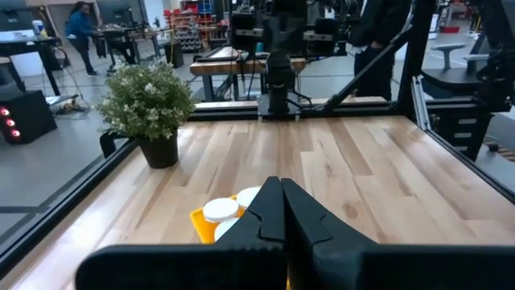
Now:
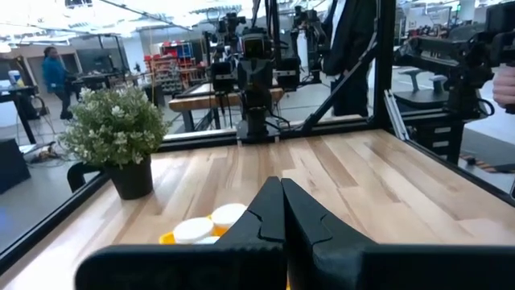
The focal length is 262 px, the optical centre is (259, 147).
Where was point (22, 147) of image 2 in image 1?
[48, 98]
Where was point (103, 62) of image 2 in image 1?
[123, 15]
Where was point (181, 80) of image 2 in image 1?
[200, 39]
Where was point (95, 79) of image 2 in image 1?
[115, 33]
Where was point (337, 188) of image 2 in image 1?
[352, 175]
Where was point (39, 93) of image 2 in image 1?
[61, 45]
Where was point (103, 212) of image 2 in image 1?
[134, 178]
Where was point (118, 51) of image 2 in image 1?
[138, 4]
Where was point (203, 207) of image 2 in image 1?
[225, 182]
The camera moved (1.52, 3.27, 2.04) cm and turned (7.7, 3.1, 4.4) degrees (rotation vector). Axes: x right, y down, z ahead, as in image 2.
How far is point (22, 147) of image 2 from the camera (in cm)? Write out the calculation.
In image 1: (48, 98)
Lens distortion: small
Corrected for the turn = (48, 98) rotated by (-7.7, -3.1, -4.4) degrees = (24, 150)
Shift in y = 150 - 147 = 3 px, too small to triangulate
Depth ≈ 346.9 cm
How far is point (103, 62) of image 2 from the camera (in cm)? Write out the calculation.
In image 1: (123, 15)
Lens distortion: small
Corrected for the turn = (123, 15) rotated by (-7.7, -3.1, -4.4) degrees = (104, 64)
Shift in y = 64 - 62 = 2 px, too small to triangulate
Depth ≈ 405.6 cm
